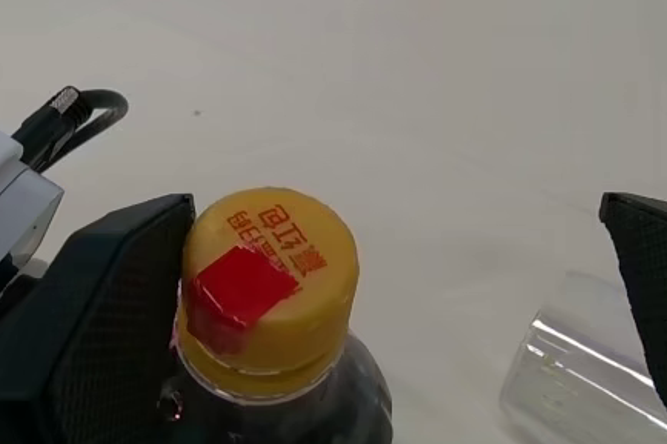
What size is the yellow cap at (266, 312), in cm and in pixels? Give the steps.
Actual size ≈ 3.4 cm
Opposite edges: (258, 395), (279, 189)
Size in pixels = sqrt((279 - 258)^2 + (395 - 189)^2) = 207 px
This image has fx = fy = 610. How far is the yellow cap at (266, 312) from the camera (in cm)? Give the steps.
Depth = focal length * actual size / size in pixels = 610 * 3.4 / 207 = 10.0 cm
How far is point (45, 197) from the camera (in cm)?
12.2
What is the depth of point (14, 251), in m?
0.12
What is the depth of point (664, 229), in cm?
8.5
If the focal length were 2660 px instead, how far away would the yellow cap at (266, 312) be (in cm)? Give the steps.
Depth = focal length * actual size / size in pixels = 2660 * 3.4 / 207 = 43.7 cm
